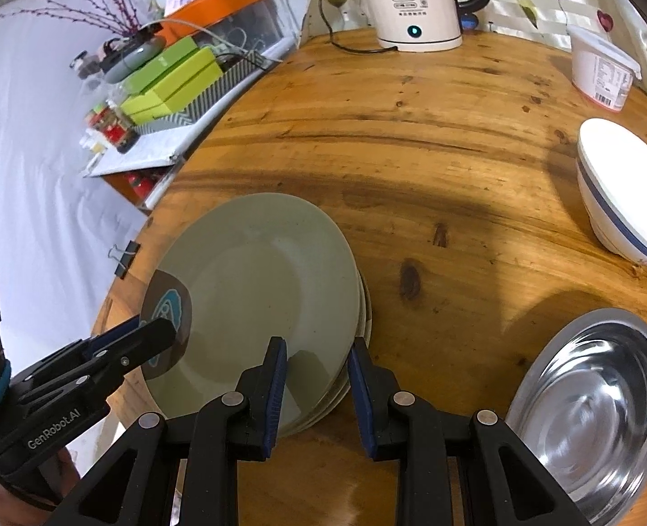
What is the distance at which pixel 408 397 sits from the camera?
0.07m

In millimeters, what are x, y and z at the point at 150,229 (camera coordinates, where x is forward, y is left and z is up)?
(297, 215, 44)

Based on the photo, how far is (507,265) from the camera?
0.15 metres

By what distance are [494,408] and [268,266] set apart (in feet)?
0.50

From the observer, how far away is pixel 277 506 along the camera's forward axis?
12.0cm

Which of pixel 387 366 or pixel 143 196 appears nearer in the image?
pixel 387 366

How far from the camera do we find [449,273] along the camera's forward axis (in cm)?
15.9

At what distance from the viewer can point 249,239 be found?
0.17 metres

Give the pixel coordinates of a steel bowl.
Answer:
(594, 405)

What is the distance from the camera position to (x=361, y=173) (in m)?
0.22

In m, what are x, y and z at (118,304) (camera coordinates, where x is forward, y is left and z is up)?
(0.256, 0.238, -0.047)

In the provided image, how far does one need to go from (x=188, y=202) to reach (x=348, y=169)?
0.19 m

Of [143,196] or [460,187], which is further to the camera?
[143,196]

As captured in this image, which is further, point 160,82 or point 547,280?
point 160,82

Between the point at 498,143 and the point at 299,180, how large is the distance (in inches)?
7.22

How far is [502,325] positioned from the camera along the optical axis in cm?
13.4

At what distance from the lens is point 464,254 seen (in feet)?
0.53

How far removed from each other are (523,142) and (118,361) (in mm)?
335
